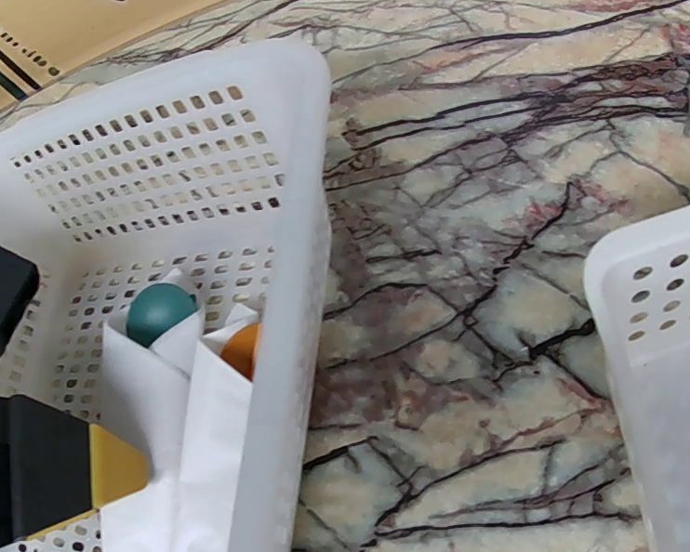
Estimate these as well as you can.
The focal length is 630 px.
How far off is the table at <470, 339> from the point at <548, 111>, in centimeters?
13.9 centimeters.
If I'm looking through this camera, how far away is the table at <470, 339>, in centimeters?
27.8 centimeters.
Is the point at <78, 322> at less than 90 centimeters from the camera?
Yes.
